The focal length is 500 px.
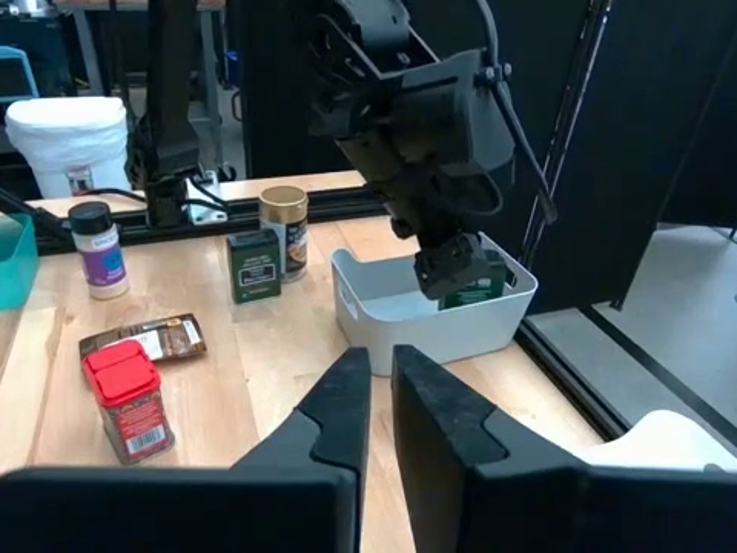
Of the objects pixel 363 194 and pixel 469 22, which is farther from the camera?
pixel 469 22

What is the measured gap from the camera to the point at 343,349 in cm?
53.9

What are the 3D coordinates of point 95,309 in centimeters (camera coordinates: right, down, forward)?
(-32.2, 3.9, 56.0)

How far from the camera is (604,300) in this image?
2.067m

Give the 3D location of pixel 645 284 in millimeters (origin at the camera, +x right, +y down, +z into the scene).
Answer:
(1219, 38, 2285)

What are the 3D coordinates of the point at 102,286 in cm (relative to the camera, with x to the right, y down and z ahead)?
(-31.7, 1.2, 56.5)

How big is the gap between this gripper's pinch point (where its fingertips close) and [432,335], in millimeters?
389

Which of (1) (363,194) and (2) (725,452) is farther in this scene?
(1) (363,194)

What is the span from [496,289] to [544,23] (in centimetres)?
112.4

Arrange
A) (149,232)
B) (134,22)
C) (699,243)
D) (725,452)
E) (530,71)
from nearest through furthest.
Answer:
(725,452) → (149,232) → (530,71) → (134,22) → (699,243)

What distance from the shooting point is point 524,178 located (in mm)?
1607

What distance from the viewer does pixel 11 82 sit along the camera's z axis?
2.129 m

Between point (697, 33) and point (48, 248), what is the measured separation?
173.7 centimetres

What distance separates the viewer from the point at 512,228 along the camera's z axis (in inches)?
67.47

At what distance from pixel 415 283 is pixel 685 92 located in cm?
143.7

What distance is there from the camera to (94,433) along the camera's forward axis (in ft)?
1.381

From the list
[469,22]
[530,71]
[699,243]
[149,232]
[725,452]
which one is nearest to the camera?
[725,452]

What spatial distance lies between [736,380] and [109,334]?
2044 mm

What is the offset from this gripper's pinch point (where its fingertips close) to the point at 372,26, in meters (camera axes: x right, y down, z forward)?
(0.000, -0.194, 0.239)

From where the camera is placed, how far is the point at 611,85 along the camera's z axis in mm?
1497

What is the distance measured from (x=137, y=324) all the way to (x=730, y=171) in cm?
289.5

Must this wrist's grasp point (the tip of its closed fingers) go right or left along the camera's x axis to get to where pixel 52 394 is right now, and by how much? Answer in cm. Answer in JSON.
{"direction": "left", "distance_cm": 30.6}

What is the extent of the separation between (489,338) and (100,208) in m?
0.450

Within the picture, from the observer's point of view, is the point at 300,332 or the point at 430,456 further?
the point at 300,332

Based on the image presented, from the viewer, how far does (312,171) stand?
156.9cm

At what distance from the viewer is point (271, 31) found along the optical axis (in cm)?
131.4

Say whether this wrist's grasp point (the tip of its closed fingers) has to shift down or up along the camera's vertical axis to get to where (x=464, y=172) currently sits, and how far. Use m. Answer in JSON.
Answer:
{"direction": "up", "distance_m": 0.088}
